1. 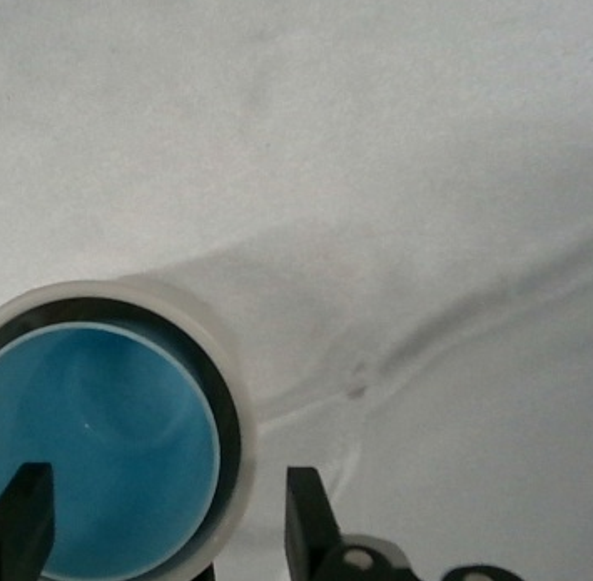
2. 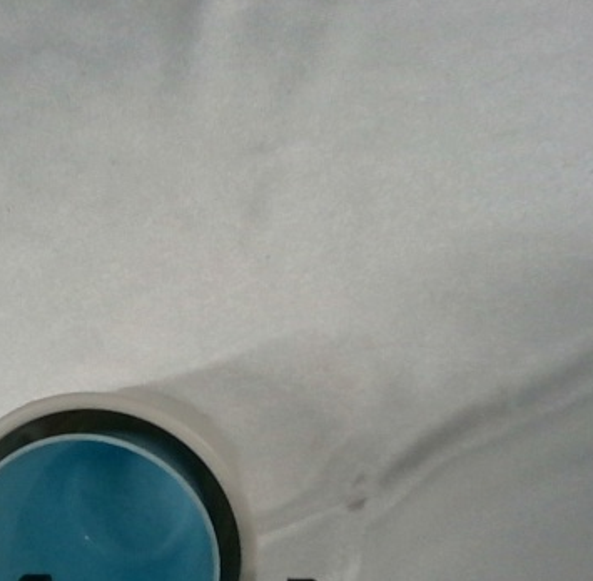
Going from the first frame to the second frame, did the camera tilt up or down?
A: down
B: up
B: up
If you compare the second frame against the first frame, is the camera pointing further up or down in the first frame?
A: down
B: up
A: down
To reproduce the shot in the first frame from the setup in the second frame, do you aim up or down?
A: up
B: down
B: down
